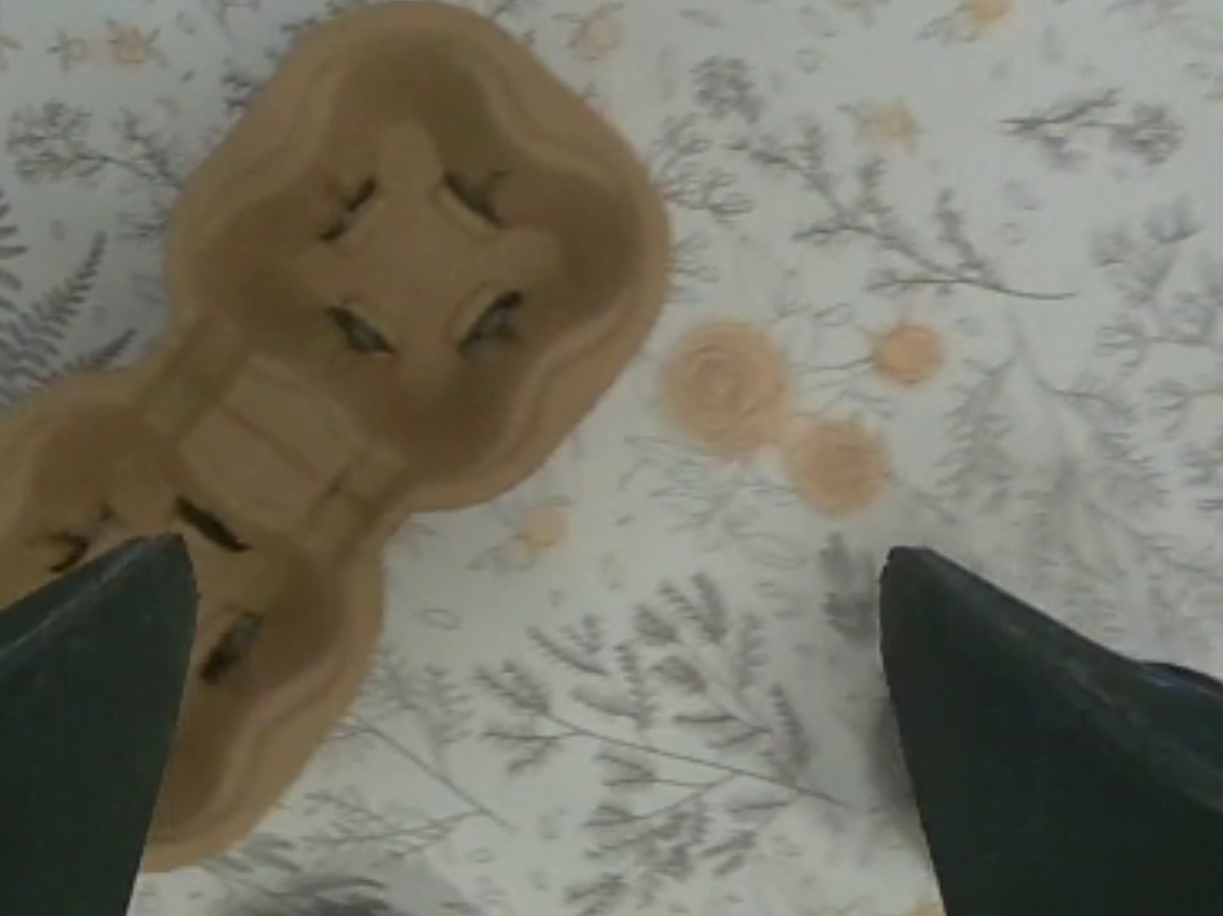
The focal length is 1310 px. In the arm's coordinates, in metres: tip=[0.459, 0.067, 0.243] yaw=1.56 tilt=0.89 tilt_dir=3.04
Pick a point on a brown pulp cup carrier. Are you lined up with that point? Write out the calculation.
Brown pulp cup carrier: at (418, 254)
Going straight down, the gripper lands at: (462, 498)
Gap right in the image ≈ -0.010 m
Gap up in the image ≈ 0.062 m
Image right, in the arm's axes = (cos(yaw), sin(yaw)) = (cos(1.56), sin(1.56)) = (0.011, 1.000)
Image up, in the arm's axes = (-sin(yaw), cos(yaw)) = (-1.000, 0.011)
Move = gap right × image right + gap up × image up = -0.010 × (0.011, 1.000) + 0.062 × (-1.000, 0.011) = (-0.062, -0.009) m
Goal = tip + move = (0.459, 0.067) + (-0.062, -0.009) = (0.397, 0.058) m
Distance to move = √((-0.062)² + (-0.009)²) = 0.063 m
Lined up (within 0.02 m)? 0.063 ≥ 0.02, so no
